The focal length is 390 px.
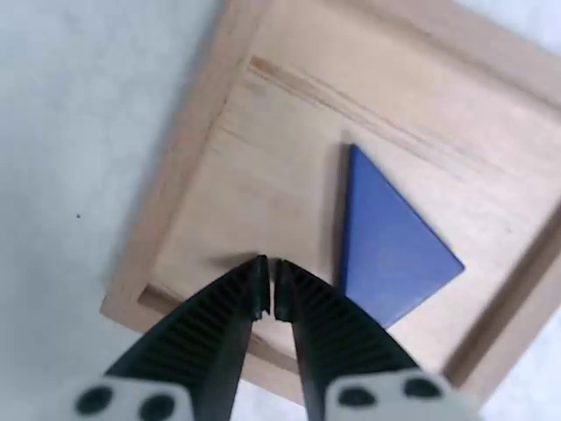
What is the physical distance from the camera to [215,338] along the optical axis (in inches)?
3.65

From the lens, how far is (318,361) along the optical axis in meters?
0.086

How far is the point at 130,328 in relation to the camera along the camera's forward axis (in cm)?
13.4

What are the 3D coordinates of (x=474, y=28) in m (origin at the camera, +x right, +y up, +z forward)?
(0.050, 0.049, 0.106)

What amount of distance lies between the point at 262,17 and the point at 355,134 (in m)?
0.042

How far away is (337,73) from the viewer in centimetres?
11.5

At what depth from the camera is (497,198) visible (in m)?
0.124

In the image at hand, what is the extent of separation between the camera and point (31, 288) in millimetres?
135

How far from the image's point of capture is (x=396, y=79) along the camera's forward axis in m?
0.115

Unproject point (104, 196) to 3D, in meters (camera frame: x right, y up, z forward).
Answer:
(-0.059, 0.004, 0.126)

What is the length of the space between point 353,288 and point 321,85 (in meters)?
0.064

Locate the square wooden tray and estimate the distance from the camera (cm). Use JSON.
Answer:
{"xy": [176, 201], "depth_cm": 12.4}

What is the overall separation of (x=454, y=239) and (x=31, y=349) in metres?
0.151

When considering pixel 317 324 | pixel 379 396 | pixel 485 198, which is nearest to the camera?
pixel 379 396

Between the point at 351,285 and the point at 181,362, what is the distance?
0.204 feet

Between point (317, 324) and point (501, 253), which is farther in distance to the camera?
point (501, 253)

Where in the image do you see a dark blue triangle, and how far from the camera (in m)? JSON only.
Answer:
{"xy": [389, 246], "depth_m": 0.125}

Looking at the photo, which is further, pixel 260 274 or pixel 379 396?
pixel 260 274

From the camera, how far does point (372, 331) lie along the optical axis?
95mm
